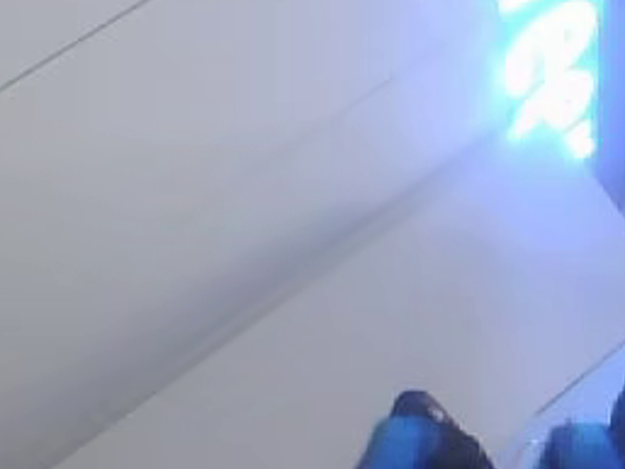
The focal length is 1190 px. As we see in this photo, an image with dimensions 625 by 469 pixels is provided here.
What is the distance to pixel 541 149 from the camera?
1.818m

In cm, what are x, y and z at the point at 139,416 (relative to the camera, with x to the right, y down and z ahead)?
(-25.8, 27.7, 188.6)

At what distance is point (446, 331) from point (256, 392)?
30.5 centimetres

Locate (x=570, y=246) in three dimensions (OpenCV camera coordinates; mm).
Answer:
(380, 19, 1738)

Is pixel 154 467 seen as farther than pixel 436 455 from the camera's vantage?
Yes

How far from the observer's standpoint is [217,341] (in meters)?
1.892

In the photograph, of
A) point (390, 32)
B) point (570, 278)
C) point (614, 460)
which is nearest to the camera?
point (614, 460)

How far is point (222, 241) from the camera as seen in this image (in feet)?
5.581

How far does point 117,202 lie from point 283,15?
1.059 ft

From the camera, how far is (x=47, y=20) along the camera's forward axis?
49.84 inches

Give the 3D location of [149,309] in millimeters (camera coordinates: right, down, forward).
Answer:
(-227, 106, 1740)

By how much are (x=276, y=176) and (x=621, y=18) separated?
553 mm

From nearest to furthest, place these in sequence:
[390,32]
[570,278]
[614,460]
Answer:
[614,460]
[390,32]
[570,278]

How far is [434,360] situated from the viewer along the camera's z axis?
5.791ft

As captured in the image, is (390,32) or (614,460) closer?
(614,460)

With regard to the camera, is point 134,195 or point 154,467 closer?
point 134,195

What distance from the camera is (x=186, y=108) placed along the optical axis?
146.3 cm

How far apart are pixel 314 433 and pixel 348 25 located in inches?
25.23

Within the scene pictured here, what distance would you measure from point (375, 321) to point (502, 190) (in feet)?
0.911

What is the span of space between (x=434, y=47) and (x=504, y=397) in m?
0.512

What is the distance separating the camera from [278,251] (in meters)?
1.791

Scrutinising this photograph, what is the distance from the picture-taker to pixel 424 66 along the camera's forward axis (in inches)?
63.94

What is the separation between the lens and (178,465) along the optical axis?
6.056ft
